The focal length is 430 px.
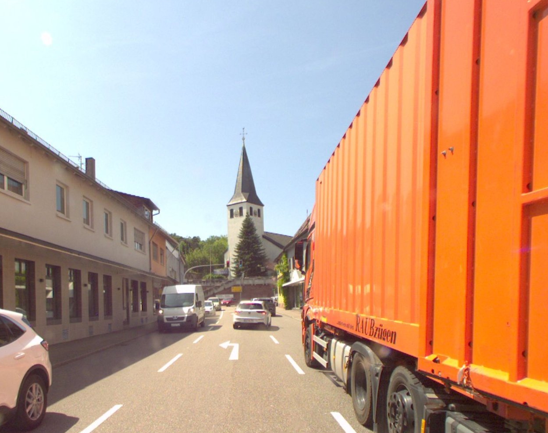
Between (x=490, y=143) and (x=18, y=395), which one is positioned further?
(x=18, y=395)

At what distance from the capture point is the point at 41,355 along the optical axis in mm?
4937

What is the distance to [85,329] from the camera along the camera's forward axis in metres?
16.3

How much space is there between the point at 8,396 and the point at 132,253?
2065 cm

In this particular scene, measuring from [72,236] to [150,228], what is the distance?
12558 mm

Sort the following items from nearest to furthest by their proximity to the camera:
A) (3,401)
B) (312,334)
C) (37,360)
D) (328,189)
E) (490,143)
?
(490,143) → (3,401) → (37,360) → (328,189) → (312,334)

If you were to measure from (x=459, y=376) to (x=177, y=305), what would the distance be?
20.0 meters

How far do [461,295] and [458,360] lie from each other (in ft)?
1.22

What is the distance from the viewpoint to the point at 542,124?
2.30m

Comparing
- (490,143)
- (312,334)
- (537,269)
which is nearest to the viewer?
(537,269)

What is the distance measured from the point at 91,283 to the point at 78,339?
3163 millimetres

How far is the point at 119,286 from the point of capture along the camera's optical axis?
21.1m

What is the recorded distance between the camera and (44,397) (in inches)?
193

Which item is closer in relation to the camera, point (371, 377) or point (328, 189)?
point (371, 377)

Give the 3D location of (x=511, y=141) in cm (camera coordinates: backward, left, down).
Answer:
(-242, -108, -32)

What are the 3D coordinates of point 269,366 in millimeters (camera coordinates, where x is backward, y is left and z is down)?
(-9451, 106, 3333)

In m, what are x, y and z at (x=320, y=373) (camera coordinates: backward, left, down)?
(-8.69, -0.92, 3.16)

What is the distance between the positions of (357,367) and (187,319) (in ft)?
52.0

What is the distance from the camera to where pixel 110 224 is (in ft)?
69.2

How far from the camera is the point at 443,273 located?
9.60 ft

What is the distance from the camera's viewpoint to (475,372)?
2.44 meters

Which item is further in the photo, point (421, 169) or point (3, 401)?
point (3, 401)

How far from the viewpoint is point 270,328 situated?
21.7 metres
